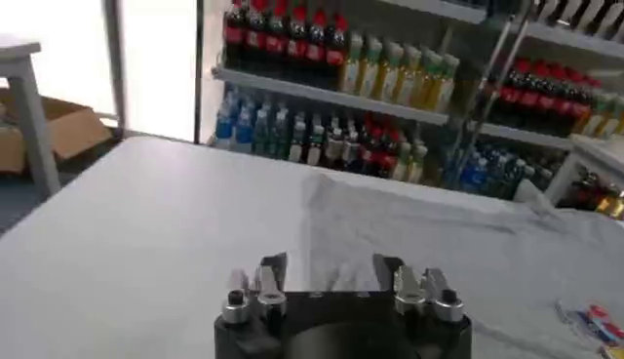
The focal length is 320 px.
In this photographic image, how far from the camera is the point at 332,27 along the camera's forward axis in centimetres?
112.2

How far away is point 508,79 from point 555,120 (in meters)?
0.28

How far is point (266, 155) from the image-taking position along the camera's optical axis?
1.29 meters

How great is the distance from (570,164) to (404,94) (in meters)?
0.64

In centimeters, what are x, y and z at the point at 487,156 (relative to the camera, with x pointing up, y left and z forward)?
(11.8, -75.7, 138.5)

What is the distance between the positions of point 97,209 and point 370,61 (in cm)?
104.4

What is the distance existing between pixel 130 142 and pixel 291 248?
29.1 cm

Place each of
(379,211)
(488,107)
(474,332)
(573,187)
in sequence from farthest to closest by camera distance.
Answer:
1. (573,187)
2. (488,107)
3. (379,211)
4. (474,332)

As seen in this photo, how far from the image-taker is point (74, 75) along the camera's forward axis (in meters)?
1.78

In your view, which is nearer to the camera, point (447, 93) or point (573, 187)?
point (447, 93)

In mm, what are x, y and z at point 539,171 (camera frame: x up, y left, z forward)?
(53, -957, 1347)

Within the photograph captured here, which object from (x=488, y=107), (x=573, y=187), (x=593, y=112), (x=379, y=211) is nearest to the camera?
(x=379, y=211)

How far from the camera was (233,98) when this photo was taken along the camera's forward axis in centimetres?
136.0

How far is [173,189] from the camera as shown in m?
0.38

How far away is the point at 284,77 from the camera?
3.815 feet

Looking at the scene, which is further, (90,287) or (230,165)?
(230,165)

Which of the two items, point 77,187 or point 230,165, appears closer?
point 77,187

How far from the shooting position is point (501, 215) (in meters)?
0.49

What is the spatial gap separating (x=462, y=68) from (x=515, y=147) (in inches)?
21.43

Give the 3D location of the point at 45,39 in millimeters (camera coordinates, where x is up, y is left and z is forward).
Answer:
(762, 1414, 1690)

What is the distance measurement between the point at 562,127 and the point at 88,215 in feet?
5.22

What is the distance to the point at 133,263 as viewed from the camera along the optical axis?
278 mm

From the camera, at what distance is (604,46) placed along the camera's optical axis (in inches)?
44.67
